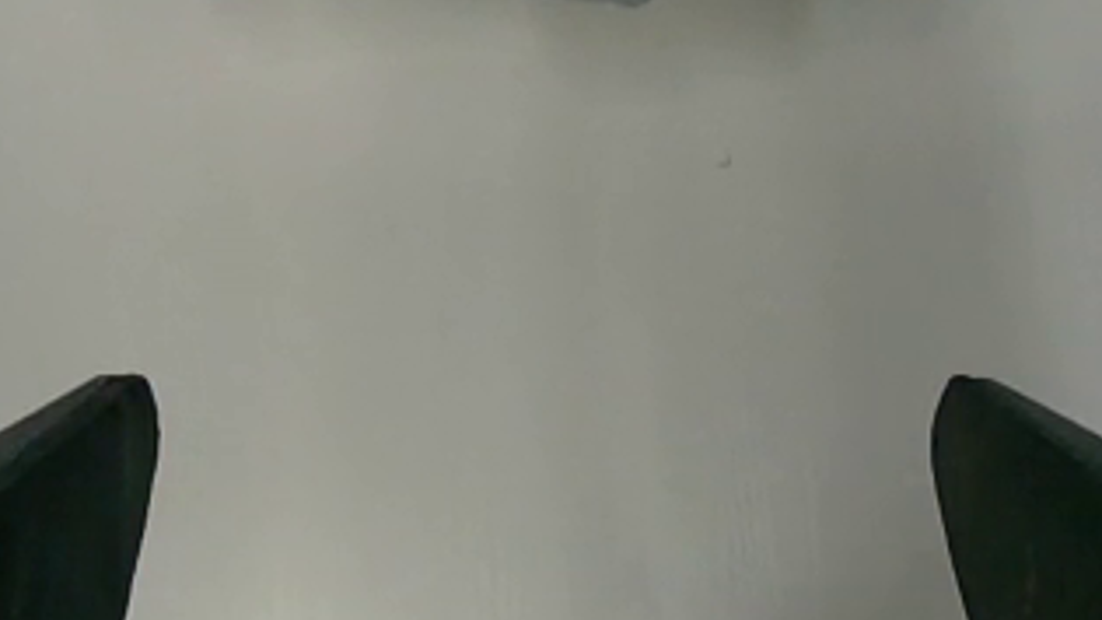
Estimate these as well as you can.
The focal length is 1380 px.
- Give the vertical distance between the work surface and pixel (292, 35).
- Measured up from the work surface, pixel (292, 35) is at 0.0 cm.
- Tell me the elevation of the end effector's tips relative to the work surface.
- The fingertips are 31.2 cm off the work surface.
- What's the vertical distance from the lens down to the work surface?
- The camera is 45.8 cm above the work surface.
